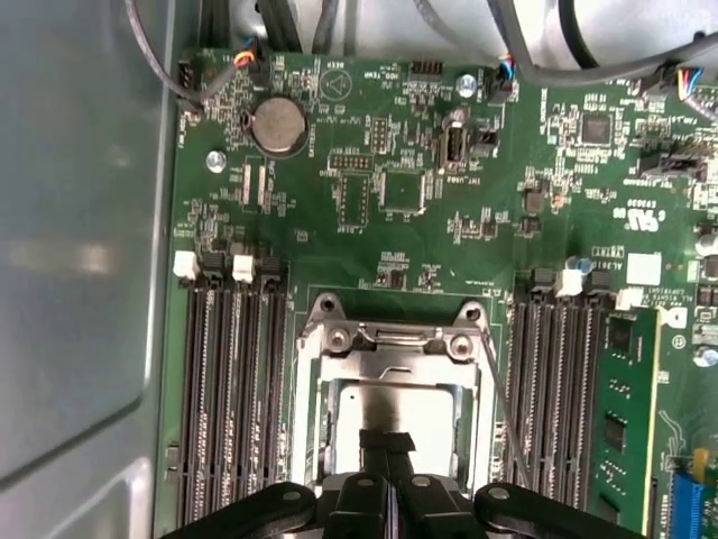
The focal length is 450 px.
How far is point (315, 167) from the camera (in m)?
0.171
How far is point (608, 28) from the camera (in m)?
0.185
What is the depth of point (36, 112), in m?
0.102
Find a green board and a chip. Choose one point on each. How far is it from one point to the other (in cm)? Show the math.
Green board: at (360, 208), depth ≈ 17.1 cm
Chip: at (597, 126), depth ≈ 17.1 cm
Offset across the image ≈ 9.8 cm
Depth offset = 17.1 - 17.1 = 0.0 cm
Distance = √(offset across the image² + depth offset²) = √(9.8² + 0.0²) = 9.8 cm
